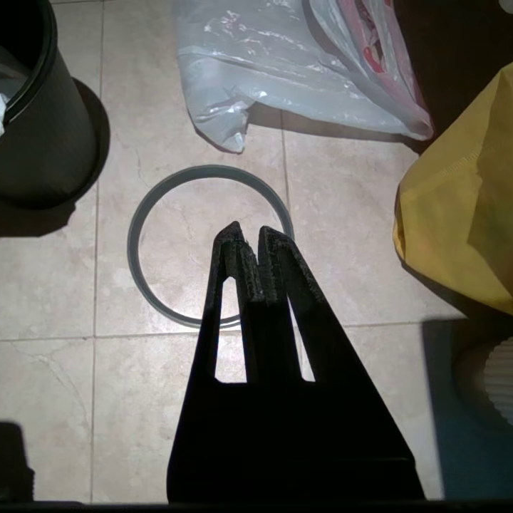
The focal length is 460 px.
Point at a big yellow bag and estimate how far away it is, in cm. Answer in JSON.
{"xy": [495, 236], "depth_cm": 52.8}
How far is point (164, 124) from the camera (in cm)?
73.4
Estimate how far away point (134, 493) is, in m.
0.615
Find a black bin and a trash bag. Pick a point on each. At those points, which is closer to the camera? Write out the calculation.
Black bin: pixel (36, 168), depth ≈ 59.0 cm
Trash bag: pixel (308, 58), depth ≈ 69.2 cm
Compare the depths: 59.0 < 69.2
Answer: black bin
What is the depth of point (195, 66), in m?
0.691
